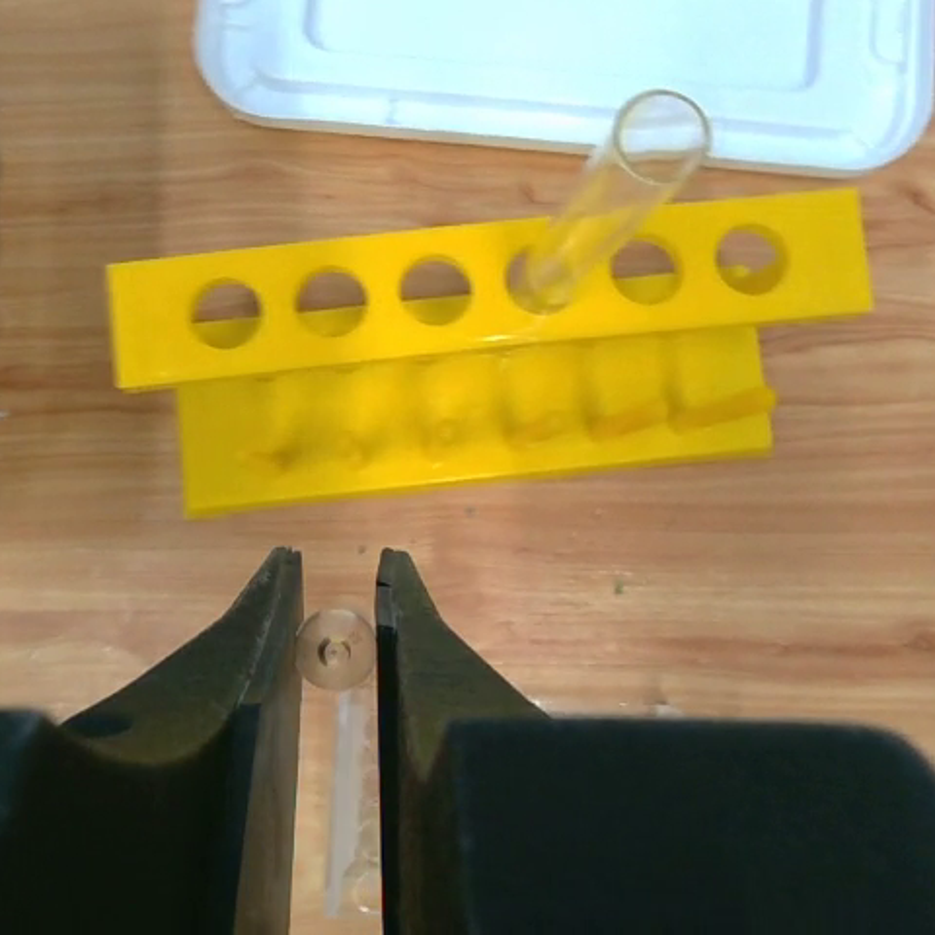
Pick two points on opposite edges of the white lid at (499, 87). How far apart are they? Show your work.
True size ~ 28.9 cm
Opposite edges: (211, 87), (934, 87)
Size in the image = 934 - 211 = 723 px
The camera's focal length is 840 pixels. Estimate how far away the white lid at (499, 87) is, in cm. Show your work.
Distance from the camera = focal length * true size / size in the image = 840 * 28.9 / 723 = 33.6 cm
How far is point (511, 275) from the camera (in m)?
0.252
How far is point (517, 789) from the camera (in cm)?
3.2
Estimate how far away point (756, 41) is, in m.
0.345
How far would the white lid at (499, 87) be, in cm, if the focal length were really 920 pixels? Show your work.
Distance from the camera = focal length * true size / size in the image = 920 * 28.9 / 723 = 36.8 cm
